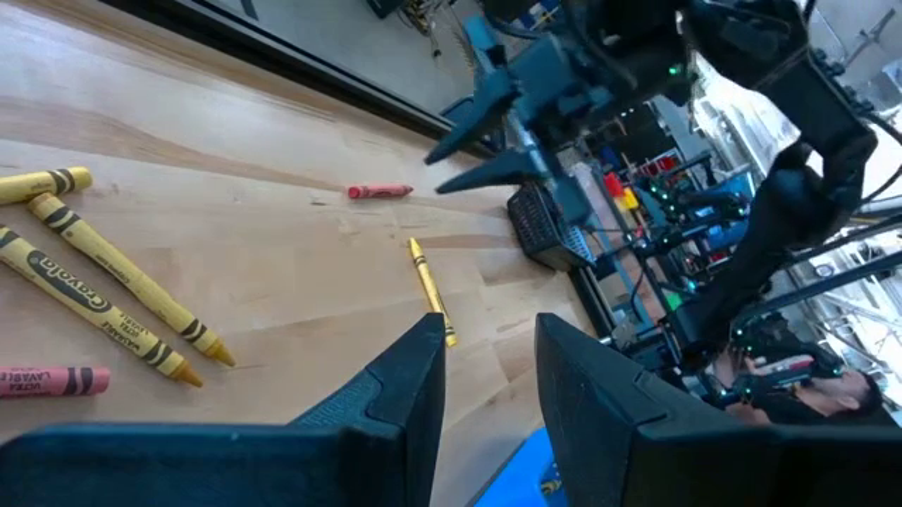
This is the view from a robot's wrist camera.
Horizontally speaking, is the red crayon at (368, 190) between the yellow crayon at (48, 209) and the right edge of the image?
Yes
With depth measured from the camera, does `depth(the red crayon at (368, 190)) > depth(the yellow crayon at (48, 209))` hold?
Yes
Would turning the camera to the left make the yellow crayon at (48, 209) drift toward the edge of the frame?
No
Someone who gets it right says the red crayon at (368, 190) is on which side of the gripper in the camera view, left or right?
Left
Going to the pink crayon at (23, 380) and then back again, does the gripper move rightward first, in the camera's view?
No
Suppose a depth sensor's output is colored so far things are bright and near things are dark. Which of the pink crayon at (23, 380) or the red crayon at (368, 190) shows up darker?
The pink crayon
